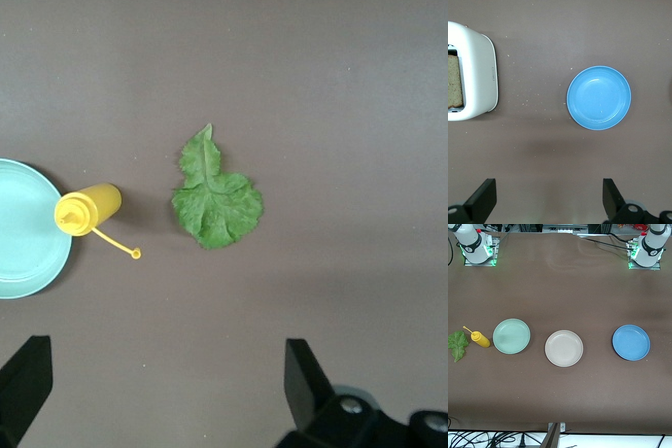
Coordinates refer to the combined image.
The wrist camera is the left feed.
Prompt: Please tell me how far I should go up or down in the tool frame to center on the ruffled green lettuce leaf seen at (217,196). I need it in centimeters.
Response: Shift 2.3 cm up to line up.

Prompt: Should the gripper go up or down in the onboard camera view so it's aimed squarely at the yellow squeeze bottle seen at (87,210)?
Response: Up, in its own frame.

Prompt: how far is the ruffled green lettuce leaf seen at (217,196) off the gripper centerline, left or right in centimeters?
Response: Just about 4.0 cm right.

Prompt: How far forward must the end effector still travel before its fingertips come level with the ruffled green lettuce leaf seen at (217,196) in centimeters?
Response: The ruffled green lettuce leaf seen at (217,196) is 39.5 cm ahead.

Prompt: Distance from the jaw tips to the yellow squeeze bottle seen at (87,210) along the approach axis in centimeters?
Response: It's 25.8 cm.

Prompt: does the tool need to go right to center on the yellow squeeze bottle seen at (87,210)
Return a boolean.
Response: False

